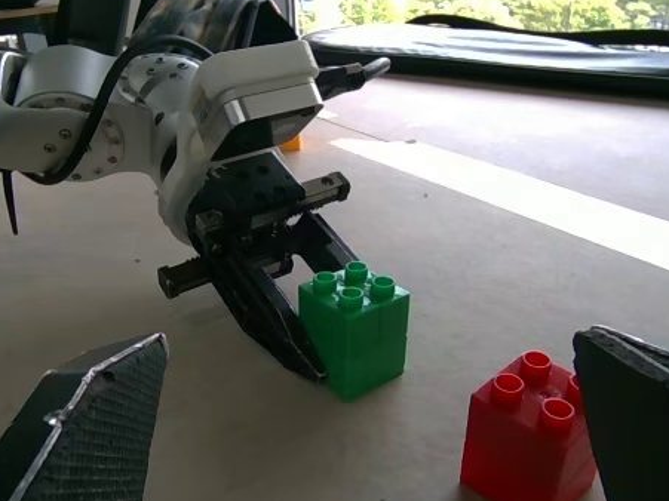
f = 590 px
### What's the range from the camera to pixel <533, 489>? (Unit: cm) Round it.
16 cm

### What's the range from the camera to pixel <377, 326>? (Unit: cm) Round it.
21 cm

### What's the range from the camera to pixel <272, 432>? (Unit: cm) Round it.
21 cm

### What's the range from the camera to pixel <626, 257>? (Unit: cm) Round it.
31 cm

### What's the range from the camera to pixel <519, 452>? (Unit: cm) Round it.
16 cm

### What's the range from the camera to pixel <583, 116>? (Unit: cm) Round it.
56 cm

